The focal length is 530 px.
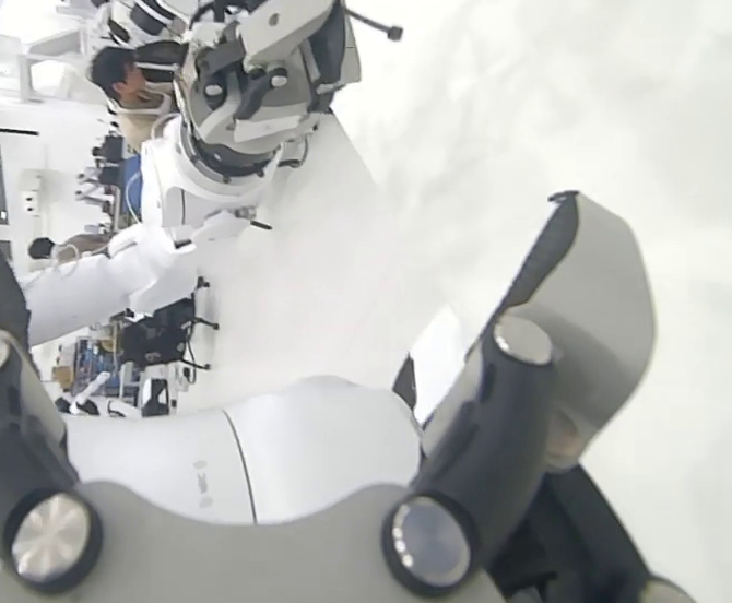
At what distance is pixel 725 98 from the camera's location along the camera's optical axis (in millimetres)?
220

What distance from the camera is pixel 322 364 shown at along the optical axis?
7.348 feet

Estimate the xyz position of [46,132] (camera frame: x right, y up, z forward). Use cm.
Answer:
(-352.8, 185.8, 466.7)

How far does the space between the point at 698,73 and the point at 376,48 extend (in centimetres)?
28.2

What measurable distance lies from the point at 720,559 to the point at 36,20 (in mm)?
6587

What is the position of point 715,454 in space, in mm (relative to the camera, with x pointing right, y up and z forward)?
(130, -54, 241)

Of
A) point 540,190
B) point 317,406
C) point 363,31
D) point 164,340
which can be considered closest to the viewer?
point 540,190

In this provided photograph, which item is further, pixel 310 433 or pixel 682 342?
pixel 310 433

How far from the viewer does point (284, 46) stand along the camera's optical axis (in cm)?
19.6

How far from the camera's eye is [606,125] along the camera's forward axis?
0.861 ft

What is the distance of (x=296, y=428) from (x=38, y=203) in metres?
5.921

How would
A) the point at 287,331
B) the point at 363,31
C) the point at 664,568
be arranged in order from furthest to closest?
1. the point at 287,331
2. the point at 363,31
3. the point at 664,568

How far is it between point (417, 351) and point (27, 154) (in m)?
5.598

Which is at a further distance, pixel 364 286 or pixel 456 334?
pixel 364 286

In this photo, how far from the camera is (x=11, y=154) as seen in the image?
4624 mm

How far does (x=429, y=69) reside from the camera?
1.230 ft

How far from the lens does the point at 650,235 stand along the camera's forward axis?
25.2 cm

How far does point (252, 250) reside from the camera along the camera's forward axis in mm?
3183

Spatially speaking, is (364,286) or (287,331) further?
(287,331)

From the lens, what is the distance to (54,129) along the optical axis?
468.3 centimetres

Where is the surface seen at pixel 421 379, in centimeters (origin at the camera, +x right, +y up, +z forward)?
(9.1, -12.7, 98.1)

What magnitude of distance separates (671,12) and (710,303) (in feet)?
0.414

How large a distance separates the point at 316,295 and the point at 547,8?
81.30 inches
